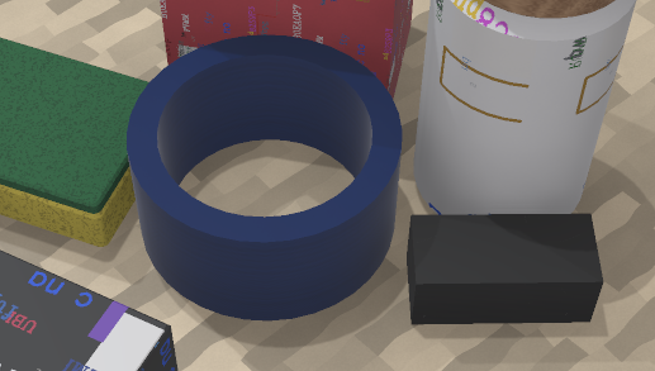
Q1. Using depth, how far is point (416, 261) from the sponge at (13, 133)?
Options: 31.9 cm | 64.2 cm | 15.8 cm | 7.8 cm
A1. 15.8 cm

Q2. Which sits in front relative to the camera, point (601, 158) or the block at (502, 269)?
Options: the block at (502, 269) | point (601, 158)
A2. the block at (502, 269)

Q3. please estimate depth for the sponge at (13, 133)
Options: 47.3 cm | 88.3 cm | 25.3 cm
A3. 47.3 cm

